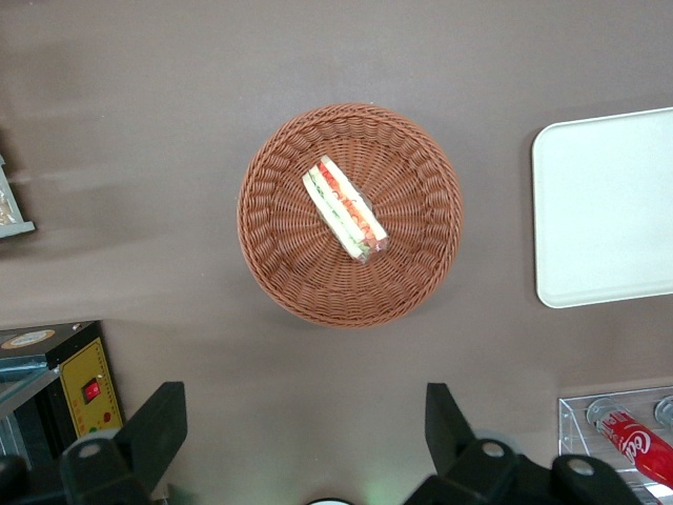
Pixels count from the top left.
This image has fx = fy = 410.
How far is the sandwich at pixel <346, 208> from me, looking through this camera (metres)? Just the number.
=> 0.485
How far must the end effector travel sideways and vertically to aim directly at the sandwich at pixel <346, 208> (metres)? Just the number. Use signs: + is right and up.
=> 0.022, 0.056
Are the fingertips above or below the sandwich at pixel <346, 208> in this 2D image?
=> below
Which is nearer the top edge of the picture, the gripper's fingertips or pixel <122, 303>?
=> pixel <122, 303>
